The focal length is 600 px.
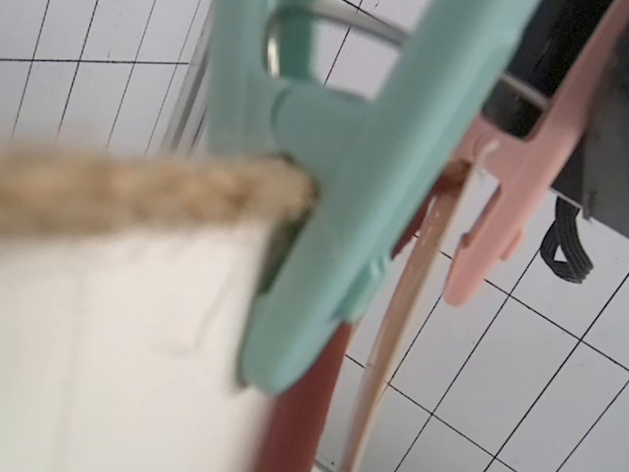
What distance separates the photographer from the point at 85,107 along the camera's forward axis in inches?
20.03

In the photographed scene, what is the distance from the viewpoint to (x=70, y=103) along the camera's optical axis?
488 mm

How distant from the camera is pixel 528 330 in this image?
61.9 cm

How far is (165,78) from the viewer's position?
60.5cm

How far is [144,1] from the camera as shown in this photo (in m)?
0.51

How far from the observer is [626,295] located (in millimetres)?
579

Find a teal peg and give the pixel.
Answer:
[351, 155]

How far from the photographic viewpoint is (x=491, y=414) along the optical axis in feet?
2.15

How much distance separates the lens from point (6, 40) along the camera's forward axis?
400 millimetres

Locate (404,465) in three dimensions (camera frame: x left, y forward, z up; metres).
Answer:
(-0.105, 0.706, -0.250)

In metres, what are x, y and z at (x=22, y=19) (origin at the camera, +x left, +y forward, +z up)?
(0.198, 0.403, 0.138)
